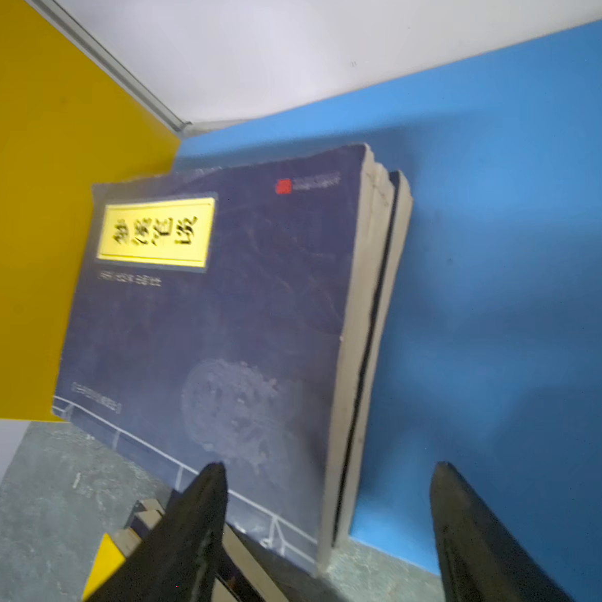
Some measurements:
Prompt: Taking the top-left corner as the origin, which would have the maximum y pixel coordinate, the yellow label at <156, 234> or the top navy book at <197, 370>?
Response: The top navy book.

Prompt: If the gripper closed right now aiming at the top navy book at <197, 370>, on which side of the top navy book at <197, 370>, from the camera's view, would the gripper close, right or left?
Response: Right.

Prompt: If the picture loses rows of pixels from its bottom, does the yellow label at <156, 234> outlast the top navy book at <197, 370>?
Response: Yes.

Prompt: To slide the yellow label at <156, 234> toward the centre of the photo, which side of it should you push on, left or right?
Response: Left.

